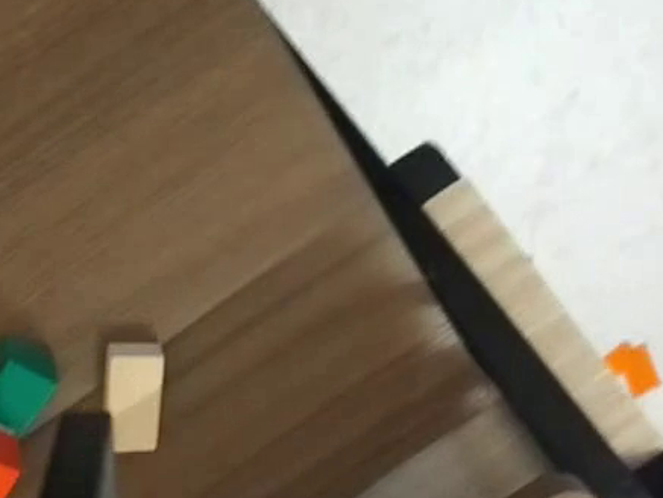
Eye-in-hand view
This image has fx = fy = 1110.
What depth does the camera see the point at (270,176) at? That's 55.8 cm.
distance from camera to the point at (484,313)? Around 66.4 cm.
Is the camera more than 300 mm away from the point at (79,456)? Nope.
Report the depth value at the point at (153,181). I'd estimate 53.9 cm.
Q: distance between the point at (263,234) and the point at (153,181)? Approximately 6.5 cm.
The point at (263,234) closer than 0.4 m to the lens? Nope.
